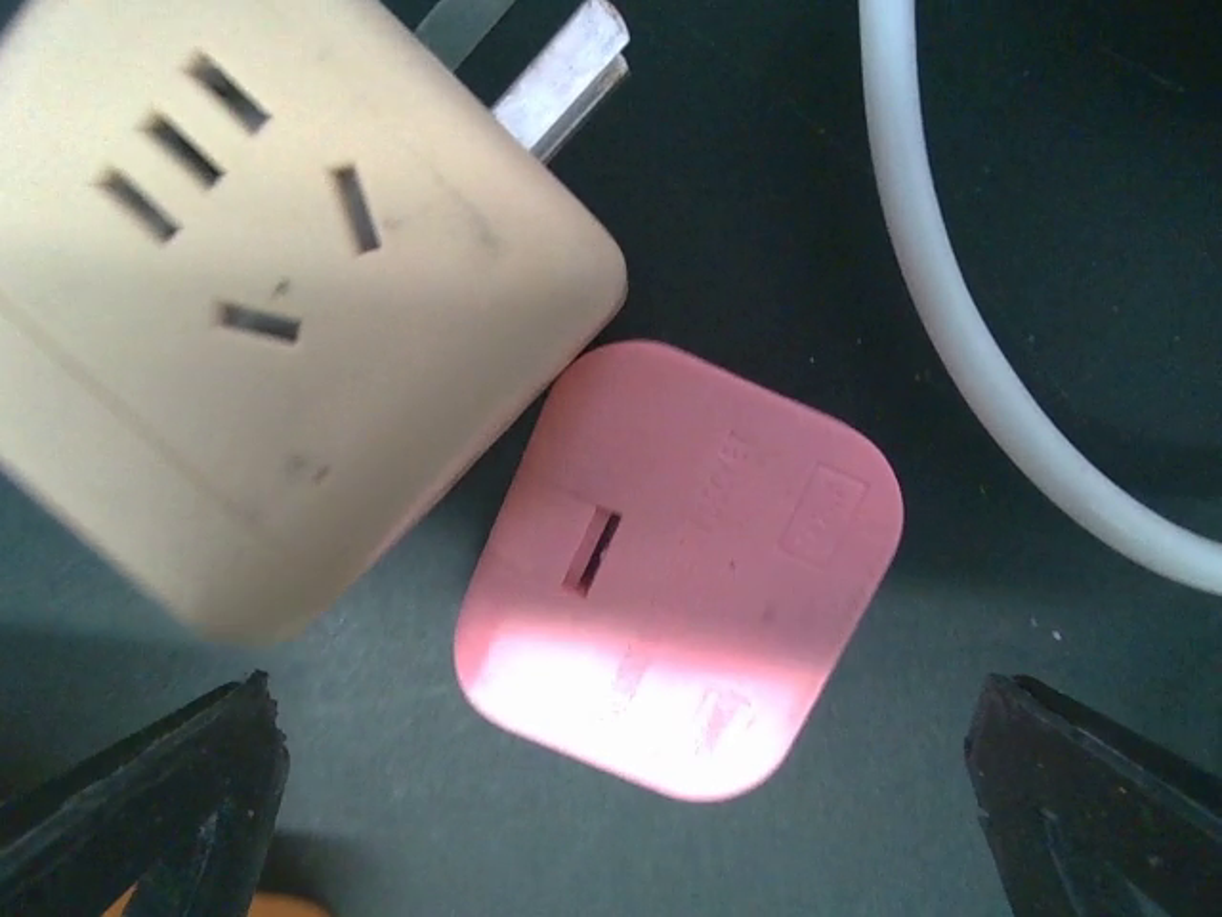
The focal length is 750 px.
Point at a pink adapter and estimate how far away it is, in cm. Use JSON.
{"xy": [686, 570], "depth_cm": 11.1}
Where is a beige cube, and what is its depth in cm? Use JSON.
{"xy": [268, 285], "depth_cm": 6.6}
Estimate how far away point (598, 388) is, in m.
0.11
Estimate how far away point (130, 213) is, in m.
0.07
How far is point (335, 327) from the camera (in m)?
0.07
